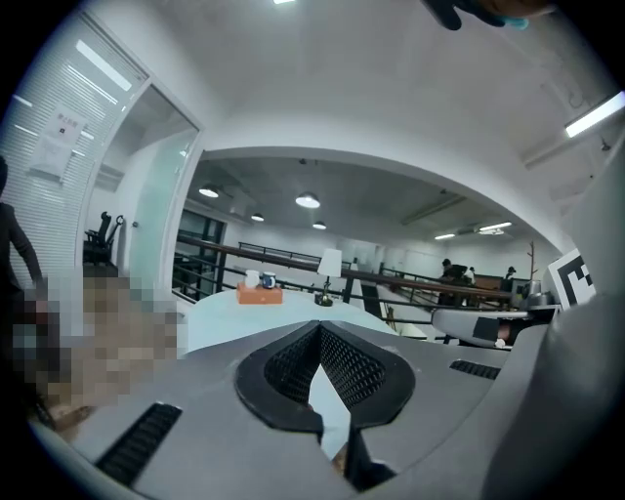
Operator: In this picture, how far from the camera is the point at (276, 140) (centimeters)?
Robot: About 137.7 cm from the camera.
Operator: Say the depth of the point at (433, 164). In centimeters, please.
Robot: Looks like 122.6 cm.
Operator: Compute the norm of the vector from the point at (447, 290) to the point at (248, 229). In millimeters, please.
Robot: Just about 7608 mm.
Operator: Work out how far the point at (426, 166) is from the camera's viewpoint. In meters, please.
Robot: The depth is 1.229 m.
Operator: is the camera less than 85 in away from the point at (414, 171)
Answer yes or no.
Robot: yes
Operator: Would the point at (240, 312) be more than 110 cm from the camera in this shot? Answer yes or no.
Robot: no
